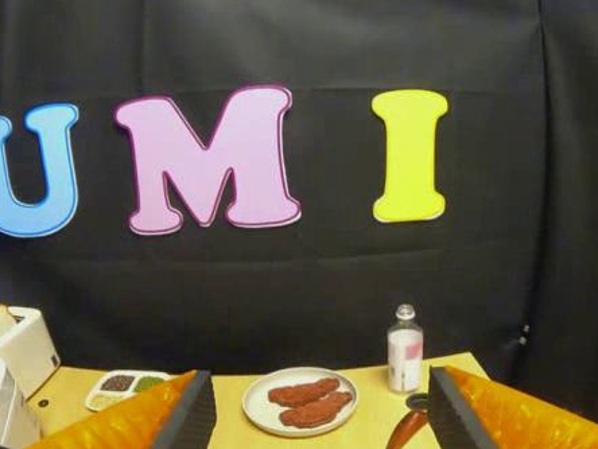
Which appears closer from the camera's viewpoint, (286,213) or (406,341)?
(406,341)

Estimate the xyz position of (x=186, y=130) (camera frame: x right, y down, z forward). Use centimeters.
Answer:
(-22.3, -20.7, 80.7)

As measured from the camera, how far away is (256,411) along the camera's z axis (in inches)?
26.84

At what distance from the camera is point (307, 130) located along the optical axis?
828mm

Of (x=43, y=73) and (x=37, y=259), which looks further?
(x=37, y=259)

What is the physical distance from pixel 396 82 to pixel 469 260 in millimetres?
476

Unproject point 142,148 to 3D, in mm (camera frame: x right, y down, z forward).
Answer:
(-316, -165, 809)

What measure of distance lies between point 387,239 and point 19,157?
2.717ft

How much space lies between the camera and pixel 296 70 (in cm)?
80.1

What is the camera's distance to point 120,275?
868 millimetres

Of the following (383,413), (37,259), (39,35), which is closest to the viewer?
(383,413)

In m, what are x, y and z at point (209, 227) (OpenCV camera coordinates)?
(-0.181, 0.008, 0.856)

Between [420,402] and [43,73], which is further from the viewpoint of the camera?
[43,73]

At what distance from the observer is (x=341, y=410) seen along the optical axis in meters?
0.664

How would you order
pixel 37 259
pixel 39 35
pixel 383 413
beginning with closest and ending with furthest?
pixel 383 413 → pixel 39 35 → pixel 37 259

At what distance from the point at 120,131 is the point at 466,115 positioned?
0.731 meters

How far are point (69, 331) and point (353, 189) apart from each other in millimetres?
758

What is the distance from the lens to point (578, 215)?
823mm

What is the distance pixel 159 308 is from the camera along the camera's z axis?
2.920ft

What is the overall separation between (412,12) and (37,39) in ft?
2.729

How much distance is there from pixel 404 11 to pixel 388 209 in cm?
48.6

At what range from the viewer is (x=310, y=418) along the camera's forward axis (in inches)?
25.32

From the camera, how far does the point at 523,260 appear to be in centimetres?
93.8
